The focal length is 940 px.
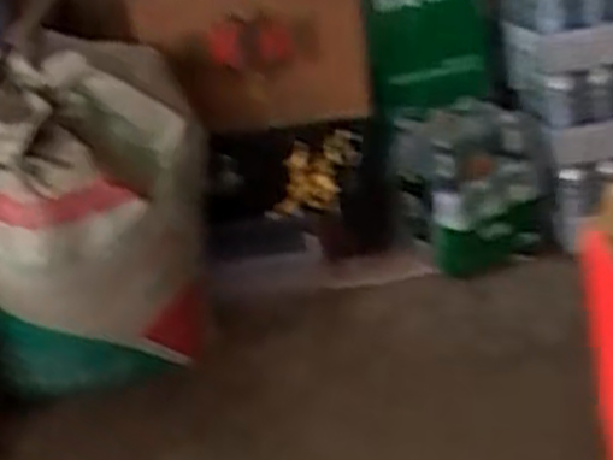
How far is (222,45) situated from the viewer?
4.496 ft

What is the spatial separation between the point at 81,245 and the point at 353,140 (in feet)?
1.474

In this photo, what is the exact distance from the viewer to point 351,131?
1382 millimetres

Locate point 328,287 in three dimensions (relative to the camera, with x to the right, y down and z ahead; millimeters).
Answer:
(36, 95, 1564)

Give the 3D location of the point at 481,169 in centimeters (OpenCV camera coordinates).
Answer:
(25.4, -8.9, 139.4)

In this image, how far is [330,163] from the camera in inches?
58.30

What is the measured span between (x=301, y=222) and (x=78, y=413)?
1.628 feet

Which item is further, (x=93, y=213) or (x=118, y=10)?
(x=118, y=10)

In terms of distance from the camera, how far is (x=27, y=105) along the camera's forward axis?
1.195 metres

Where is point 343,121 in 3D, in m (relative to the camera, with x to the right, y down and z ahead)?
(0.054, -0.157, 1.366)

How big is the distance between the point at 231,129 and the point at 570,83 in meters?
0.491

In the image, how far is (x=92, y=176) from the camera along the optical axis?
1.212 metres

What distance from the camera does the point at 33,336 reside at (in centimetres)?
133.3

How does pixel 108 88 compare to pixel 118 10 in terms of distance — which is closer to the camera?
pixel 108 88

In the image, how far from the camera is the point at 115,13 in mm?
1419

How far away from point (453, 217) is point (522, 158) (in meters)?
0.170

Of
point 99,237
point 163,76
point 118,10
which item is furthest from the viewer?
point 118,10

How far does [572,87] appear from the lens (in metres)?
1.281

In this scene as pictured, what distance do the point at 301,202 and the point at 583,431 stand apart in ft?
1.844

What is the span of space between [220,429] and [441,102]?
0.524 meters

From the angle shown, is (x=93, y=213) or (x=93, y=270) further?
(x=93, y=270)

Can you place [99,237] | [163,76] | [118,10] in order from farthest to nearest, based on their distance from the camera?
[118,10], [163,76], [99,237]

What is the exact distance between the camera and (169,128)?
4.017ft
